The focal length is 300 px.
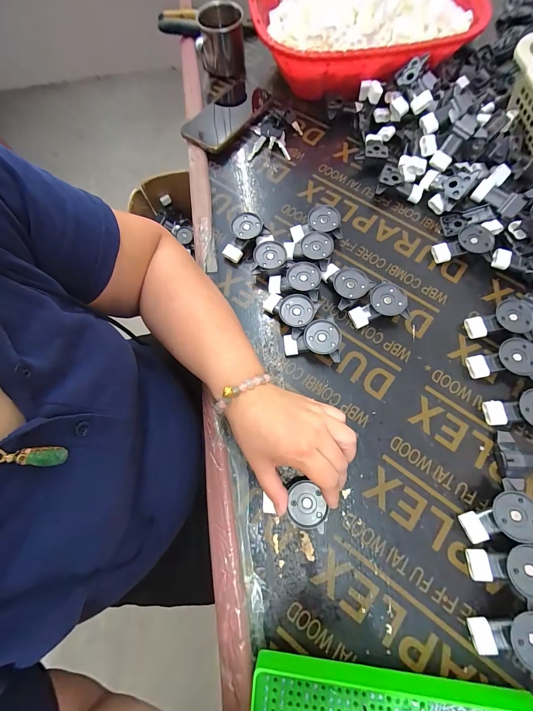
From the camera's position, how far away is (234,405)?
0.288 metres

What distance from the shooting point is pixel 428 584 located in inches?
11.56

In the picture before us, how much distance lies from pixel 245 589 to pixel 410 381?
0.288m

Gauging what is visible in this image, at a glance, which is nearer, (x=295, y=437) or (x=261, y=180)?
(x=295, y=437)

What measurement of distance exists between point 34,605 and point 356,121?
2.181ft

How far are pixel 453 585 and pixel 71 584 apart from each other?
34.0cm

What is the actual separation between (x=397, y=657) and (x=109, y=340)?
15.75 inches

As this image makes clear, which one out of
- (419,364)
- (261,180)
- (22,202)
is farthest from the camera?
(261,180)

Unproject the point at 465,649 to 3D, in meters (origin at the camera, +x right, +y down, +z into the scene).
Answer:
(0.186, 0.274, 0.275)

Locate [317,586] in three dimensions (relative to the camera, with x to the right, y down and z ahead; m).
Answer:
(0.051, 0.232, 0.297)

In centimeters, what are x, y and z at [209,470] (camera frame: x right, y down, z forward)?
(-6.3, 12.9, 33.1)

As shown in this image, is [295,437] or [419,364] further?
[419,364]

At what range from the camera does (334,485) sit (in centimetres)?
26.8

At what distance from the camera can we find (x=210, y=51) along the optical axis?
52.3 centimetres

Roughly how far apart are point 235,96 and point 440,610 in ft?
2.675

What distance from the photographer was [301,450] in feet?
0.856

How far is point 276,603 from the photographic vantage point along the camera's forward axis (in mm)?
294

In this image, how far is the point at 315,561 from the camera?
30.4cm

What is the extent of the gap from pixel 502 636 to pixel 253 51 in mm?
926

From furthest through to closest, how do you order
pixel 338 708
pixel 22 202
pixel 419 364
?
pixel 419 364, pixel 338 708, pixel 22 202

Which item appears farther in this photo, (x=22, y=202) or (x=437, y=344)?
(x=437, y=344)

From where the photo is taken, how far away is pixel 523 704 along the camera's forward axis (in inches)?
9.43

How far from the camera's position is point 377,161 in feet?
1.462
